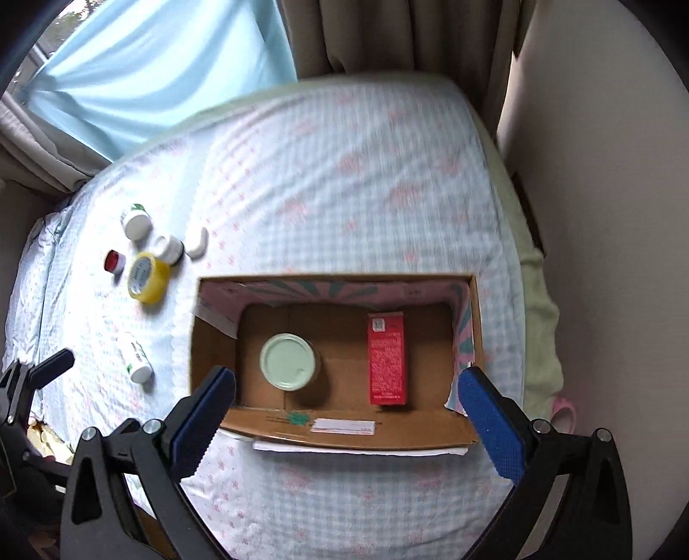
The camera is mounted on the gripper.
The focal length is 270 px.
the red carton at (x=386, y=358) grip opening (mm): 43
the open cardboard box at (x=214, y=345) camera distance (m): 0.308
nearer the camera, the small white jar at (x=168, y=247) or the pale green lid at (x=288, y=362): pale green lid
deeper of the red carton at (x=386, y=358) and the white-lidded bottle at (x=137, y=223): white-lidded bottle
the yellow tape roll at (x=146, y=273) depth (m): 0.421
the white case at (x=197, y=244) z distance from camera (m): 0.409
